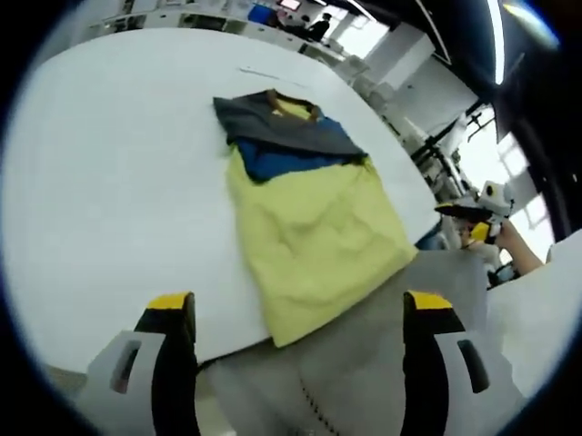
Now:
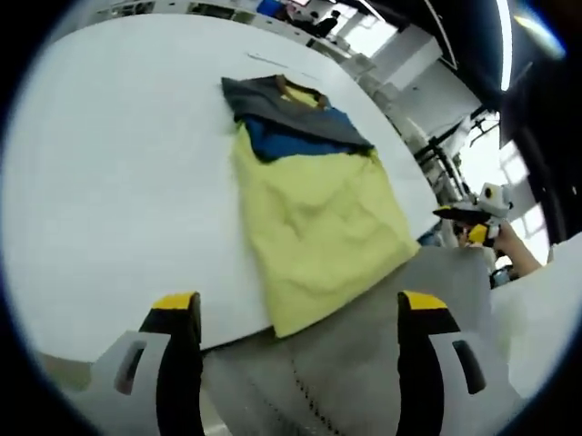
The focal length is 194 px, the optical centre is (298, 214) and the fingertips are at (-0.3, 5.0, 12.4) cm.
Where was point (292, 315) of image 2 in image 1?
[289, 325]
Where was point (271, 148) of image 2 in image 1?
[264, 169]
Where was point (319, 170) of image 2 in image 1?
[312, 185]
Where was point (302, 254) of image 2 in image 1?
[297, 271]
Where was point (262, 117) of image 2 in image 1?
[254, 139]
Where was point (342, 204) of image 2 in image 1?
[336, 216]
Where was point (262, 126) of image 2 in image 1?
[254, 147]
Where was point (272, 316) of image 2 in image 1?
[270, 328]
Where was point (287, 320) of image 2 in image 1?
[285, 330]
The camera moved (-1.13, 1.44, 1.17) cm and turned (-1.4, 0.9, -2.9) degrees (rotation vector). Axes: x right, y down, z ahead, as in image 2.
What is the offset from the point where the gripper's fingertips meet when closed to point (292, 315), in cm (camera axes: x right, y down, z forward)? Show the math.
Same point in image 1: (289, 325)
Lens distortion: too large to triangulate
Estimated depth ≈ 15.2 cm
Right of the camera ≈ -0.5 cm
Down from the camera ≈ 8.8 cm
Offset = (right, down, depth) − fingertips = (-0.5, 8.8, 15.2) − (-0.3, 5.0, 12.4) = (-0.2, 3.8, 2.8) cm
If I closed now, would that point be between the fingertips? no
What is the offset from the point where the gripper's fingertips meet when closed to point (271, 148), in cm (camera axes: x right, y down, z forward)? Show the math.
Same point in image 1: (264, 169)
Lens distortion: too large to triangulate
Estimated depth ≈ 23.2 cm
Right of the camera ≈ -3.4 cm
Down from the camera ≈ -8.3 cm
Offset = (right, down, depth) − fingertips = (-3.4, -8.3, 23.2) − (-0.3, 5.0, 12.4) = (-3.1, -13.3, 10.8) cm
If I closed now, would that point be between the fingertips? no
